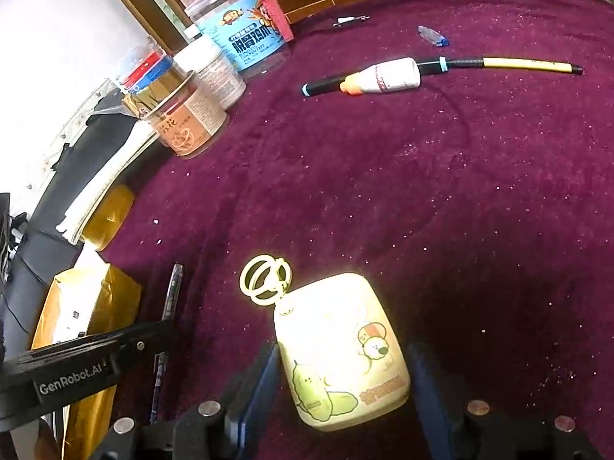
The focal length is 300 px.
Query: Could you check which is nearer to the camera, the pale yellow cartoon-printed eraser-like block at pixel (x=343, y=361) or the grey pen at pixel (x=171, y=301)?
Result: It looks like the pale yellow cartoon-printed eraser-like block is nearer.
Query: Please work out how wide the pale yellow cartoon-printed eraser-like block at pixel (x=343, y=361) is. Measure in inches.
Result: I'd estimate 1.8 inches.
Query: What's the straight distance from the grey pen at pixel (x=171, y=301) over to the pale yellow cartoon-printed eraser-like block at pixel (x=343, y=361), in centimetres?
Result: roughly 15.6 centimetres
